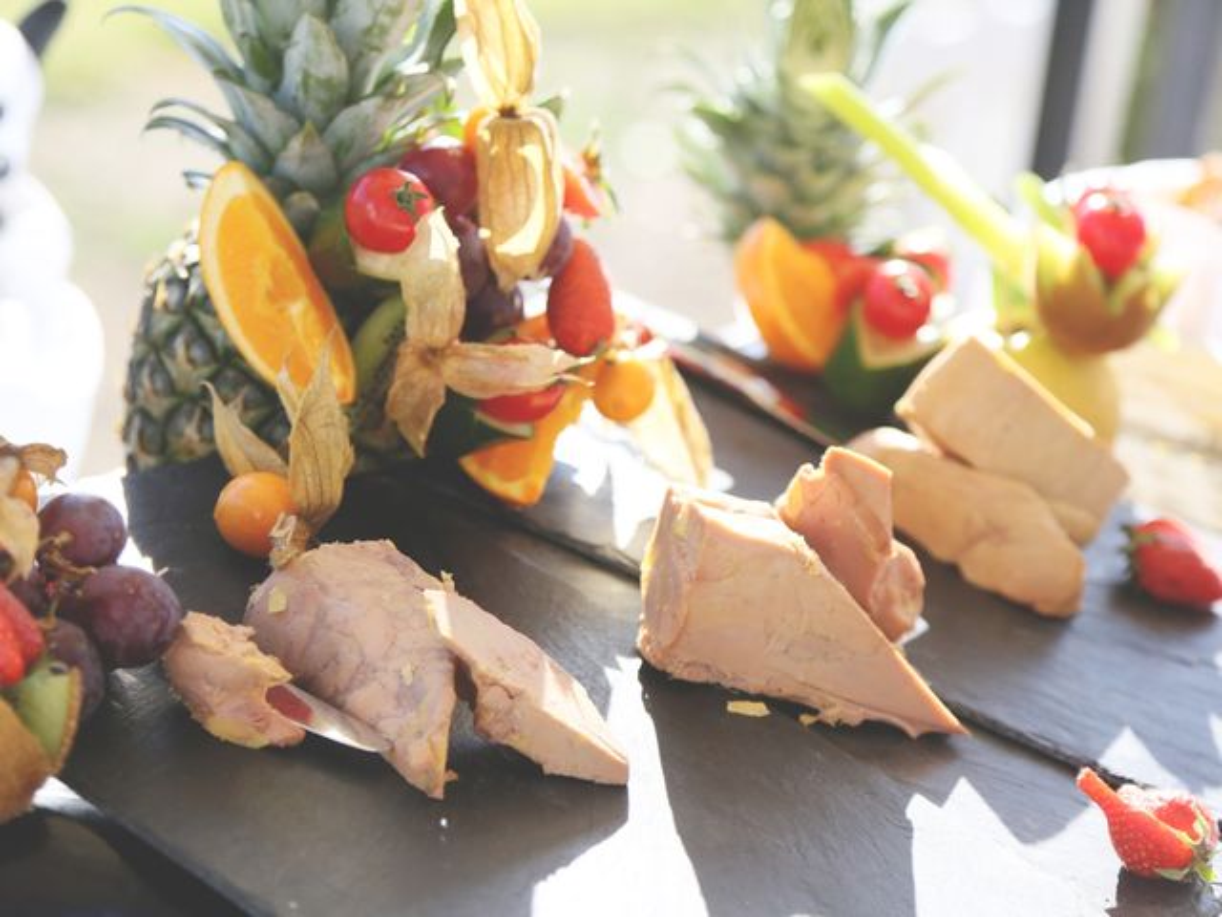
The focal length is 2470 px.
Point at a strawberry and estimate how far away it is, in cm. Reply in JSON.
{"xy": [1156, 830], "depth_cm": 61.1}
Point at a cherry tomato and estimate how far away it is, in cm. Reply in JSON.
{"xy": [386, 209], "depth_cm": 68.3}
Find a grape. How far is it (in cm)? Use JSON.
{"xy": [126, 616], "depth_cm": 58.3}
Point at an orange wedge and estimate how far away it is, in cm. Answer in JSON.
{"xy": [268, 285], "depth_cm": 69.8}
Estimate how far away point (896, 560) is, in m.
0.68
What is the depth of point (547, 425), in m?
0.73
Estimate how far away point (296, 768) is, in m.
0.59
